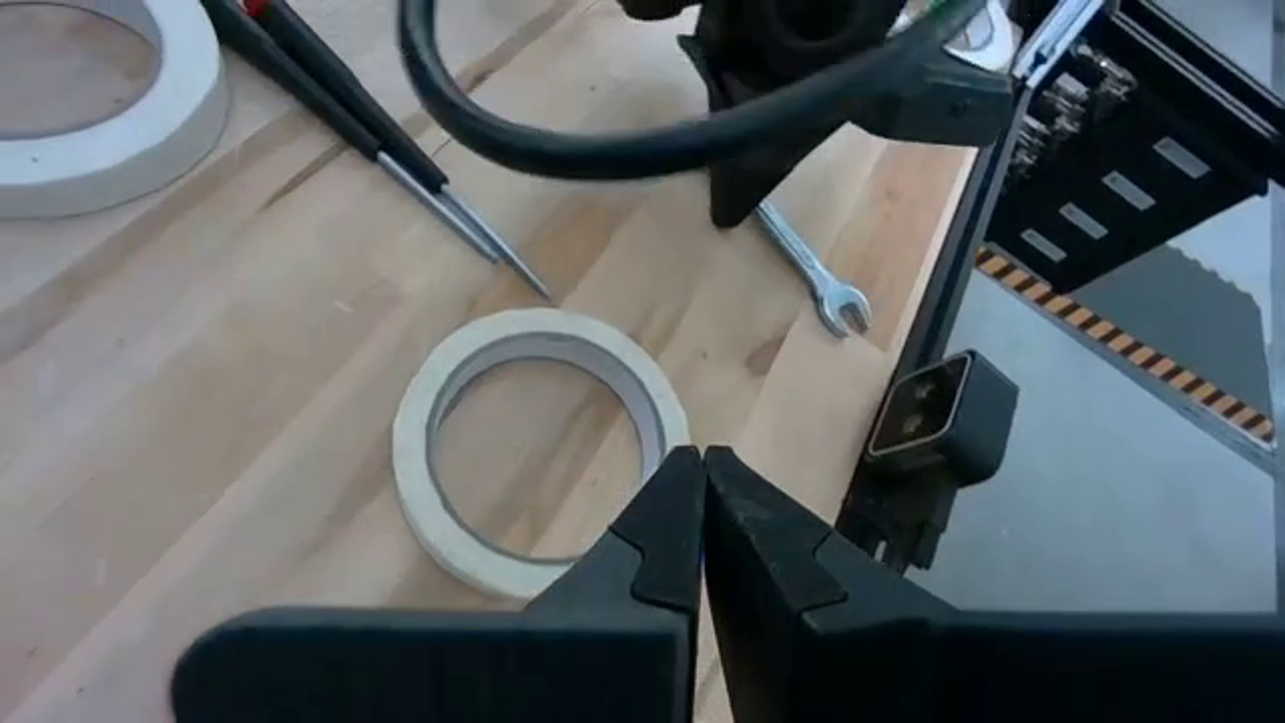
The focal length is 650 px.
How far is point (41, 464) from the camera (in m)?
0.19
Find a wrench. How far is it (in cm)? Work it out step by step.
Pixel: (840, 300)
Edges: (768, 234), (864, 330)
Apparent size = sqrt((864 - 768)^2 + (330 - 234)^2) = 136 px
Real size ≈ 6.5 cm
Distance from the camera = focal length * real size / apparent size = 650 * 6.5 / 136 = 31.1 cm
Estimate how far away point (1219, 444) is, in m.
1.60
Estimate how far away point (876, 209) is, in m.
0.34
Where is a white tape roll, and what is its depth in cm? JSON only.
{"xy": [555, 334], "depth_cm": 23.8}
